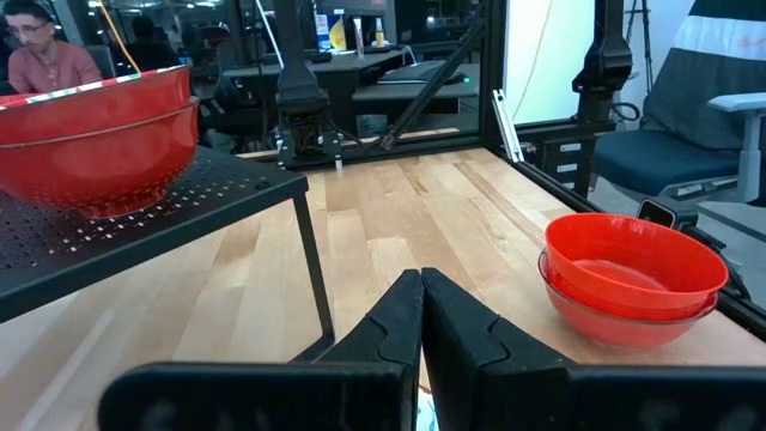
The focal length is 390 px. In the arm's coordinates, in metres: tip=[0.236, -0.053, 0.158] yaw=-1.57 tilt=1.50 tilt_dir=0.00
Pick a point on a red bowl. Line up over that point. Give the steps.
Red bowl: pixel (97, 125)
Spot straight below the gripper: below the image
Error right in the image ≈ -0.148 m
Error up in the image ≈ 0.095 m
Image right, in the arm's axes = (cos(yaw), sin(yaw)) = (cos(-1.57), sin(-1.57)) = (0.001, -1.000)
Image up, in the arm's axes = (-sin(yaw), cos(yaw)) = (1.000, 0.001)
Move = error right · image right + error up · image up = -0.148 · (0.001, -1.000) + 0.095 · (1.000, 0.001) = (0.095, 0.148) m
Goal = tip + move = (0.236, -0.053) + (0.095, 0.148) = (0.331, 0.095) m
Distance to move = √(0.095² + 0.148²) = 0.176 m
Lined up before moving (within 0.02 m)? 0.176 ≥ 0.02, so no
